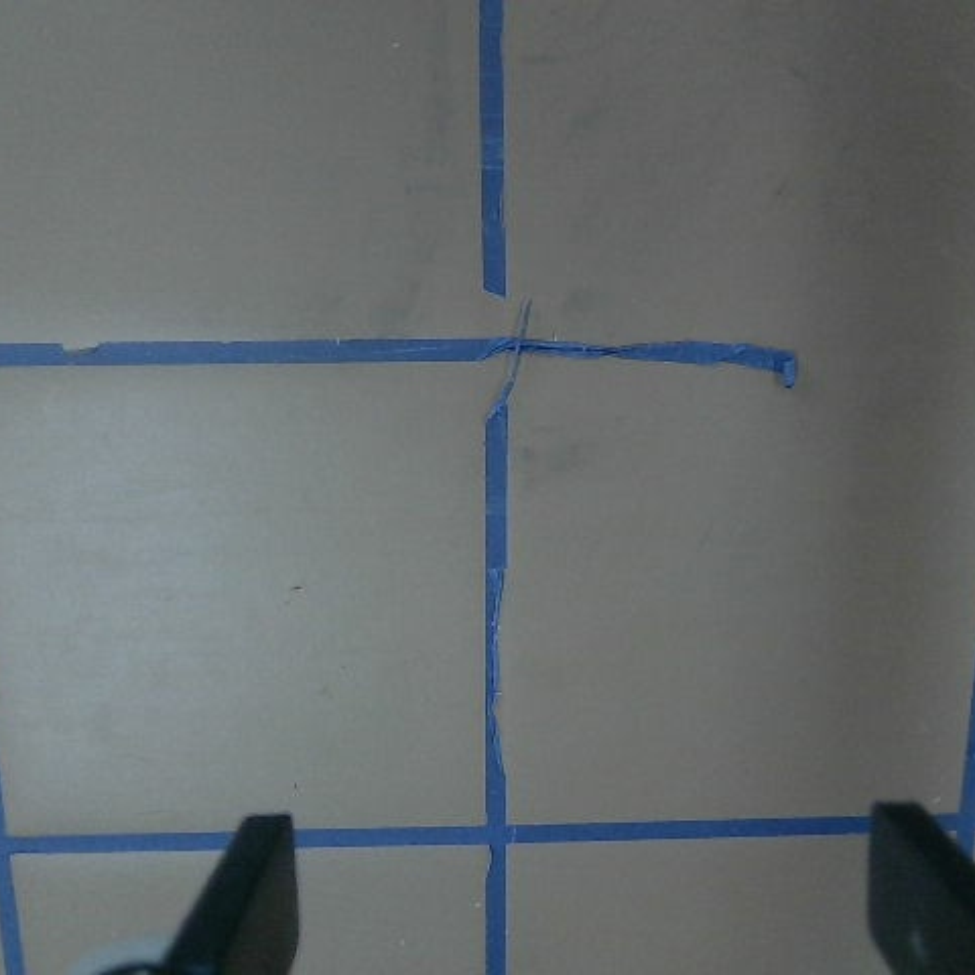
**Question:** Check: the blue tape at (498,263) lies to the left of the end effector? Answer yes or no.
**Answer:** Yes.

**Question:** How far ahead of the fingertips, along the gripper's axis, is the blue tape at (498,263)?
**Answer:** The forward distance from the fingertips along the tool axis to the blue tape at (498,263) is 0.264m.

